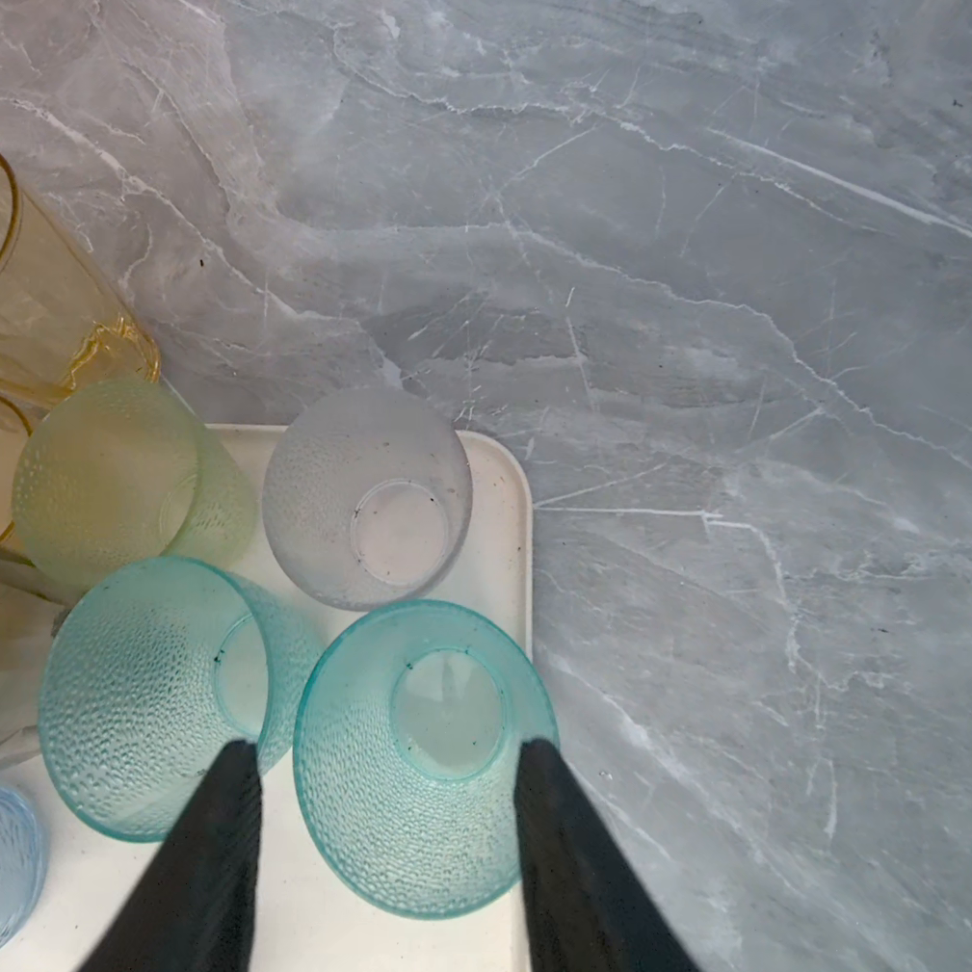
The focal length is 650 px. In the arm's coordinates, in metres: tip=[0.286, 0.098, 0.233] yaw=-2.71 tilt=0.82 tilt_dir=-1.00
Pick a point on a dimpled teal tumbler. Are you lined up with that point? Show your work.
Dimpled teal tumbler: at (423, 708)
Spot straight below the gripper: (448, 708)
Gap right in the image ~ -0.008 m
Gap up in the image ~ 0.000 m
Image right, in the arm's axes = (cos(yaw), sin(yaw)) = (cos(-2.71), sin(-2.71)) = (-0.908, -0.418)
Image up, in the arm's axes = (-sin(yaw), cos(yaw)) = (0.418, -0.908)
Move = gap right * image right + gap up * image up = -0.008 * (-0.908, -0.418) + 0.000 * (0.418, -0.908) = (0.007, 0.003) m
Goal = tip + move = (0.286, 0.098) + (0.007, 0.003) = (0.293, 0.101) m
Length of the move = sqrt(0.007**2 + 0.003**2) = 0.008 m
Lined up (within 0.02 m)? 0.008 < 0.02, so yes
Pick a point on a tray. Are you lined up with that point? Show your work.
Tray: at (333, 945)
Spot straight below the gripper: (448, 708)
Gap right in the image ~ -0.060 m
Gap up in the image ~ -0.095 m
Image right, in the arm's axes = (cos(yaw), sin(yaw)) = (cos(-2.71), sin(-2.71)) = (-0.908, -0.418)
Image up, in the arm's axes = (-sin(yaw), cos(yaw)) = (0.418, -0.908)
Move = gap right * image right + gap up * image up = -0.060 * (-0.908, -0.418) + (-0.095) * (0.418, -0.908) = (0.015, 0.111) m
Goal = tip + move = (0.286, 0.098) + (0.015, 0.111) = (0.301, 0.209) m
Length of the move = sqrt(0.015**2 + 0.111**2) = 0.112 m
Lined up (within 0.02 m)? 0.112 >= 0.02, so no
